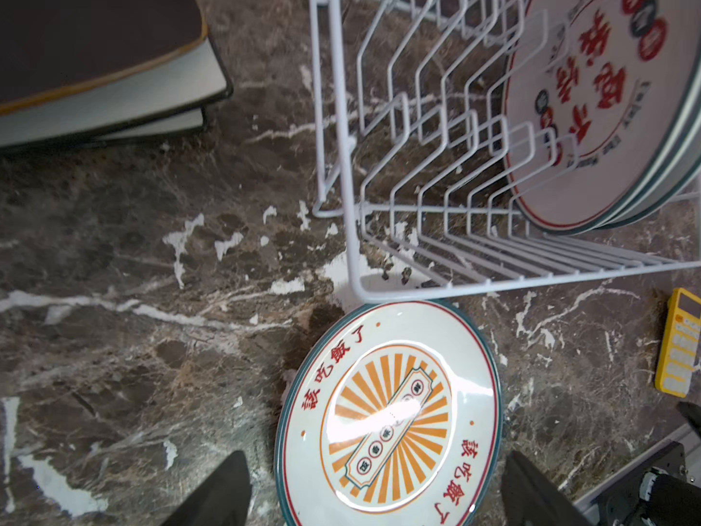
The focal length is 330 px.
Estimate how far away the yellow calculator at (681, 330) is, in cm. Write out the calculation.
Actual size ≈ 14.1 cm
Opposite edges: (670, 394), (689, 292)
Apparent size = √((689 − 670)² + (394 − 292)²) = 104 px
Depth = focal length × actual size / apparent size = 330 × 14.1 / 104 = 44.7 cm
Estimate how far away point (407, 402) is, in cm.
26.8
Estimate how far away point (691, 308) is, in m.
0.478
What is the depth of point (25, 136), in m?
0.151
